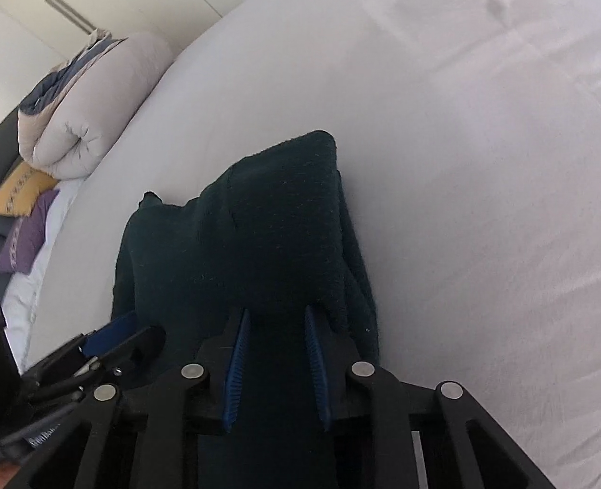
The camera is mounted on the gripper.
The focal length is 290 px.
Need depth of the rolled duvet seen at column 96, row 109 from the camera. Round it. Roughly 0.73 m.
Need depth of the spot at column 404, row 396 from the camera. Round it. Roughly 0.07 m.
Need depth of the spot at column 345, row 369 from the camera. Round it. Roughly 0.08 m.
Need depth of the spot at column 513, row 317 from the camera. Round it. Roughly 0.08 m.
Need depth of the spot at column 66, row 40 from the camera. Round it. Roughly 1.40 m.
